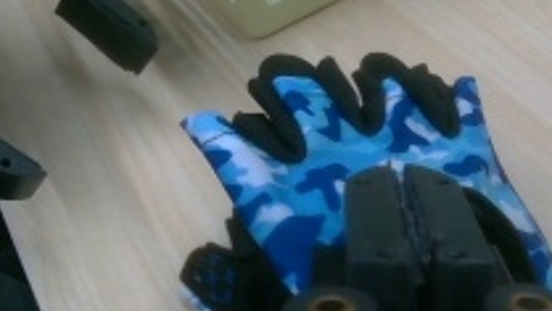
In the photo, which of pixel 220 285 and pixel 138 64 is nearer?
pixel 220 285

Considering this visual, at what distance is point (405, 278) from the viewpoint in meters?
0.075

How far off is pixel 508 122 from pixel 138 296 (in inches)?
5.94

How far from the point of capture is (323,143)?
0.154 meters

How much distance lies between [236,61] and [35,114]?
0.296ft

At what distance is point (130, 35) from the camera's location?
0.768 feet

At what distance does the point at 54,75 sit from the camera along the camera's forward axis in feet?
0.916

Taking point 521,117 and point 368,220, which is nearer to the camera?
point 368,220

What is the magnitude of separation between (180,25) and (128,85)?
1.72 inches

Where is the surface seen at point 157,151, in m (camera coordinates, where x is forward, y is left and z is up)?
(0.239, 0.047, 0.001)

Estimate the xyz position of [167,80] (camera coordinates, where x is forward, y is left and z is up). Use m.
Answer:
(0.264, 0.047, 0.033)

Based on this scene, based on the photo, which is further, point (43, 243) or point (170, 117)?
point (170, 117)

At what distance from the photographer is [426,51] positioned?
247mm

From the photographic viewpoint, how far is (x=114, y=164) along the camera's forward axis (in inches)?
9.37

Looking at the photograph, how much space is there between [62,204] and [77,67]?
7.9 centimetres

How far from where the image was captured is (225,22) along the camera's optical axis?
283mm

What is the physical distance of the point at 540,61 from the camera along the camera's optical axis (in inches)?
9.15
